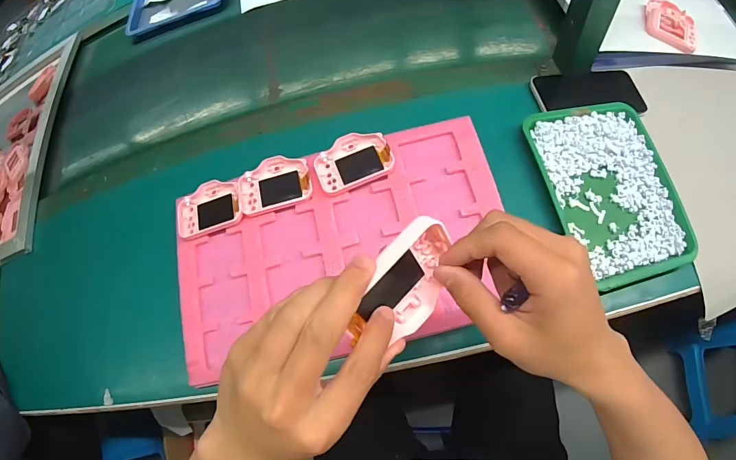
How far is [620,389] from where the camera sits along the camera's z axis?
0.232 meters

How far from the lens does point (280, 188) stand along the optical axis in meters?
0.473

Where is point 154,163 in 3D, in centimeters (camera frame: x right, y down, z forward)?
(-29.9, -9.9, 53.6)

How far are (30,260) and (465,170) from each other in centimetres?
66.5

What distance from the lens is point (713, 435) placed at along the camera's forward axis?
2.680 ft

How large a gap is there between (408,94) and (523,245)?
1.127 ft

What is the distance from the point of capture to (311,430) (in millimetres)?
200

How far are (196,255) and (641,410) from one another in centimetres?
46.5

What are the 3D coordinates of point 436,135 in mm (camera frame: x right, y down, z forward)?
(78, -110, 477)

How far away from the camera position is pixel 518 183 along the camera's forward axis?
17.56 inches

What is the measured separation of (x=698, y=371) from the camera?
857 mm

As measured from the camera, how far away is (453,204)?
443 millimetres

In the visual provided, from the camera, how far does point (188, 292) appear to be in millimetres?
449

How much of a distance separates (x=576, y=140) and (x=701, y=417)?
1.001m

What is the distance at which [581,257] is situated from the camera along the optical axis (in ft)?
0.712

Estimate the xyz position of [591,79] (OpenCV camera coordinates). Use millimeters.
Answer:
(296, -212, 489)
